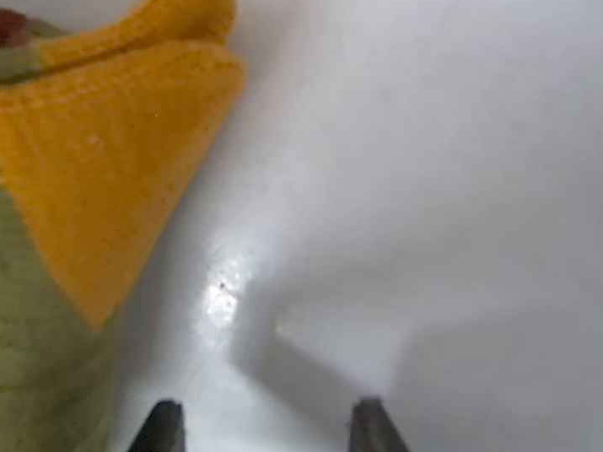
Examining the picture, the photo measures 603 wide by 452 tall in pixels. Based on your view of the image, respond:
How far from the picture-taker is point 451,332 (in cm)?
10.7

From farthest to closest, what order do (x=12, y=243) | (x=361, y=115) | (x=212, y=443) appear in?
(x=212, y=443), (x=361, y=115), (x=12, y=243)

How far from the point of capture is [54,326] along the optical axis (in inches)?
3.40

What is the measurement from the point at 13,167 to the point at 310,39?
2.08 inches

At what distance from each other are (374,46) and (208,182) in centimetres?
4.0

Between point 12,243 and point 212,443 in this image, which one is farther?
point 212,443

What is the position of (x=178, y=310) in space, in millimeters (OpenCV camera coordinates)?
(-25, 15, 118)

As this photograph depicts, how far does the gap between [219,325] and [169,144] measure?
4.6 cm

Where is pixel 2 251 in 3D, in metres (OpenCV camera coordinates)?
(-0.041, 0.003, 0.077)

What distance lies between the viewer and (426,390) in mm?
111

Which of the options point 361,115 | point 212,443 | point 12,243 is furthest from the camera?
point 212,443

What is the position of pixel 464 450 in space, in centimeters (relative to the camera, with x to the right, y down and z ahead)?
(2.8, 3.6, 11.3)

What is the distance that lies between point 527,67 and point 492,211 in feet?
0.076

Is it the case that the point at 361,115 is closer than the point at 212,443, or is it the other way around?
the point at 361,115

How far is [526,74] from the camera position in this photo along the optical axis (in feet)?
0.301

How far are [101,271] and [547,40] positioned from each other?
0.252 ft

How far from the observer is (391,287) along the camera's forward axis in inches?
4.21

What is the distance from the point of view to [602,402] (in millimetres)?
105

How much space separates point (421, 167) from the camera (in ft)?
0.327

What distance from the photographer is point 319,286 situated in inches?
4.33

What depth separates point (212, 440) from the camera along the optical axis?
12.4 cm

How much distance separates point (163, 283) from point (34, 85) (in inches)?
2.24

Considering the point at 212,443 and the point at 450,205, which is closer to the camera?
the point at 450,205
